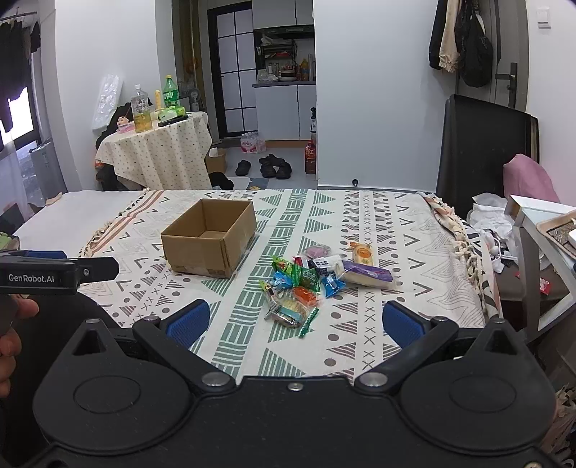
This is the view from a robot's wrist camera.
- the point at (x=361, y=301) z-depth: 48.1 cm
- greater camera distance (the purple-and-white pack at (x=365, y=274), the point at (x=123, y=174)): the point at (x=123, y=174)
- closer: the orange pack at (x=364, y=252) or the point at (x=411, y=53): the orange pack at (x=364, y=252)
- the point at (x=149, y=158) compared to the point at (x=188, y=72), nearer: the point at (x=149, y=158)
- estimated depth of the point at (x=127, y=297): 50.5 cm
- the point at (x=387, y=129) observed depth: 156.8 cm
- the point at (x=411, y=53) to the orange pack at (x=364, y=252) dist: 145.0 cm
